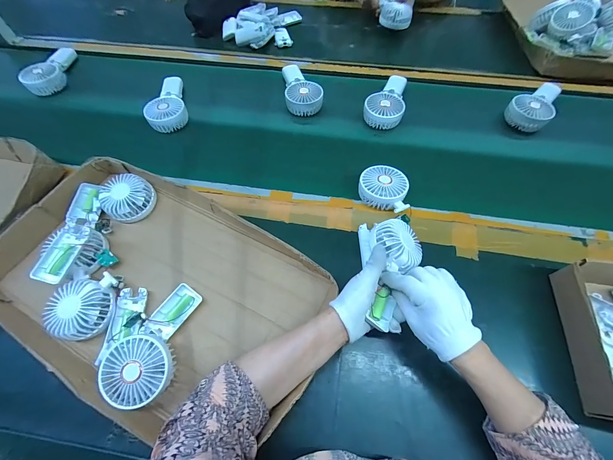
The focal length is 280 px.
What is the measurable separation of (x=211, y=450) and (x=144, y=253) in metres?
0.357

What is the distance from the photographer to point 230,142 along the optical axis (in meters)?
0.666

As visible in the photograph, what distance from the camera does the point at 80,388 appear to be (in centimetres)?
35.7

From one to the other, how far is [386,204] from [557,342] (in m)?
0.329

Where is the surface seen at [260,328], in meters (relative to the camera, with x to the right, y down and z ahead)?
(-0.072, 0.153, 0.427)

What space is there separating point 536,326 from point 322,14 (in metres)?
1.050

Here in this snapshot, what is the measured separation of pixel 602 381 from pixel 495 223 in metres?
0.255

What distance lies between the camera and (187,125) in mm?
661

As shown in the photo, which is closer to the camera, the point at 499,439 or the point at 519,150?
the point at 499,439

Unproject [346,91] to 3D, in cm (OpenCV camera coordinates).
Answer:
(10.0, -34.8, 69.3)

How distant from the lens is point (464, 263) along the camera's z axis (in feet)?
1.571

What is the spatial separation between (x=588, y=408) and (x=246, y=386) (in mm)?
448

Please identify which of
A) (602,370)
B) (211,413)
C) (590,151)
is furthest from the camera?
(590,151)

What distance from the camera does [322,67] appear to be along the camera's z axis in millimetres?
725

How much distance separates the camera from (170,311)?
43.1cm

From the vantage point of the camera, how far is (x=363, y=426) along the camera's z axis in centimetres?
37.2

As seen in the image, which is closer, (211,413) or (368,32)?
(211,413)

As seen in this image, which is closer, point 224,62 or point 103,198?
point 103,198

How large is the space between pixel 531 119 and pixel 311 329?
0.641m

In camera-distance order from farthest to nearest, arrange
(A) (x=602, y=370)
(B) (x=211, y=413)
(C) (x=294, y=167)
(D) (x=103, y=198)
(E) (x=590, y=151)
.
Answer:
(E) (x=590, y=151), (C) (x=294, y=167), (D) (x=103, y=198), (A) (x=602, y=370), (B) (x=211, y=413)

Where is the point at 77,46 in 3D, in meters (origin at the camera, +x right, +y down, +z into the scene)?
(-0.657, -0.526, 0.792)

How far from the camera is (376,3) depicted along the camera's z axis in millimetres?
820

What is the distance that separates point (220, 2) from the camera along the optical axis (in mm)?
818
